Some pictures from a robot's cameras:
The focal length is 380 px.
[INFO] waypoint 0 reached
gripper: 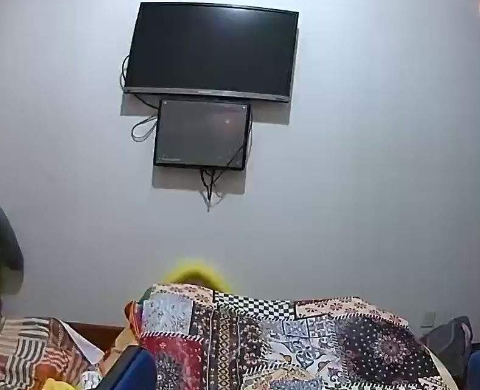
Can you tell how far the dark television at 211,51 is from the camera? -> I'd say 1.55 m.
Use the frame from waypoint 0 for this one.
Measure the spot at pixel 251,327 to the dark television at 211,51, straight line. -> They're about 1.16 m apart.
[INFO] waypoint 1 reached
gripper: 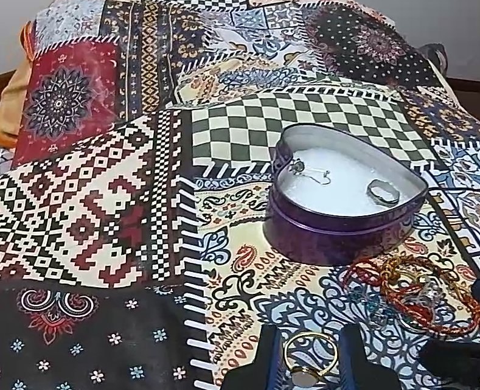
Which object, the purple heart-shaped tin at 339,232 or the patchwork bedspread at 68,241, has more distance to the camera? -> The patchwork bedspread is more distant.
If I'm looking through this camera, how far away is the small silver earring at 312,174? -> Estimated at 0.23 m.
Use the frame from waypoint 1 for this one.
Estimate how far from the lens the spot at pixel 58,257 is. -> Roughly 0.21 m from the viewpoint.
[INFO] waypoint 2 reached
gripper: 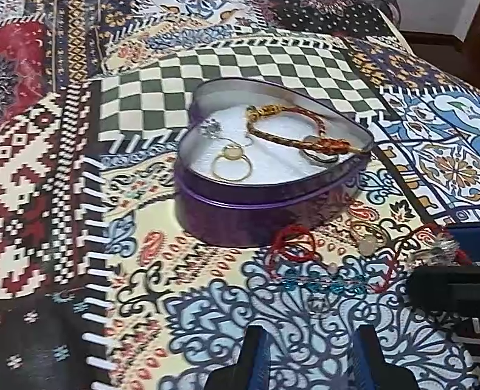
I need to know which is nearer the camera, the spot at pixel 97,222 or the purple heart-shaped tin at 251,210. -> It's the purple heart-shaped tin at 251,210.
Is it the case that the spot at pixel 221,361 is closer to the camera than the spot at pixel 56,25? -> Yes
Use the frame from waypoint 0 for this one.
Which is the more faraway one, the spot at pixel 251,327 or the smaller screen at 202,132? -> The smaller screen at 202,132 is the farther one.
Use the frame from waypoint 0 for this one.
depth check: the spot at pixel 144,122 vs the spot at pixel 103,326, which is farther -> It would be the spot at pixel 144,122.
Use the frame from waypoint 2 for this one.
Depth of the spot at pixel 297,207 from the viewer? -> I'd estimate 0.16 m.
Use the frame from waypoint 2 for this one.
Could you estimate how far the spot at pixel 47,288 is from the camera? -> Looks like 0.16 m.
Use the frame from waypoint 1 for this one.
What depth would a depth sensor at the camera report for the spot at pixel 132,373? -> 0.15 m, roughly.
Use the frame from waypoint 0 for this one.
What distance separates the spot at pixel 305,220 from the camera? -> Roughly 1.67 m from the viewpoint.
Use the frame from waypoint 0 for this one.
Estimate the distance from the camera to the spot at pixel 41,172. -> About 1.61 m from the camera.
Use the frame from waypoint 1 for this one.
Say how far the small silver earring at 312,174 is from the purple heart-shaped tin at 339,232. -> Straight line: 0.06 m.
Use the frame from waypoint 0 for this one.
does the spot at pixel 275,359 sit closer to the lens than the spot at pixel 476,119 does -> Yes
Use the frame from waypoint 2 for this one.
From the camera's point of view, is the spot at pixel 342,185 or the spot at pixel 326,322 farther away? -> The more distant is the spot at pixel 342,185.
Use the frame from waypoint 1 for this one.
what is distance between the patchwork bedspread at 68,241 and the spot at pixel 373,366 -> Roughly 0.19 m.
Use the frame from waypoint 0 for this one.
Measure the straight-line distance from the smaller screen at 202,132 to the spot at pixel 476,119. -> approx 1.40 m
